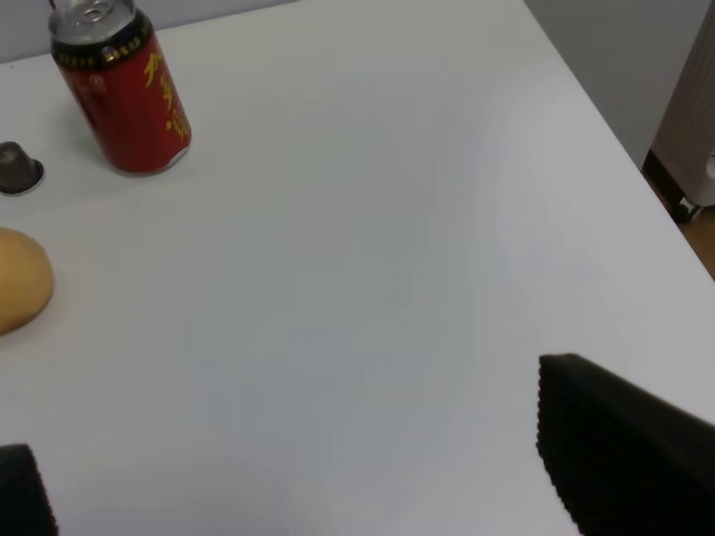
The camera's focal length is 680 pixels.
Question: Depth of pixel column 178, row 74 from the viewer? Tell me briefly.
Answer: Maybe 0.552 meters.

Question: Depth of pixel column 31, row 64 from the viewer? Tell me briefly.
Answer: Maybe 0.564 meters.

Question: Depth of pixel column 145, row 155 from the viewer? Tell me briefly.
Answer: Maybe 0.468 meters.

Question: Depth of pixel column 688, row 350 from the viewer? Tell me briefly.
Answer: Maybe 0.375 meters.

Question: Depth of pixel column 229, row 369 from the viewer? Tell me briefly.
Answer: Maybe 0.382 meters.

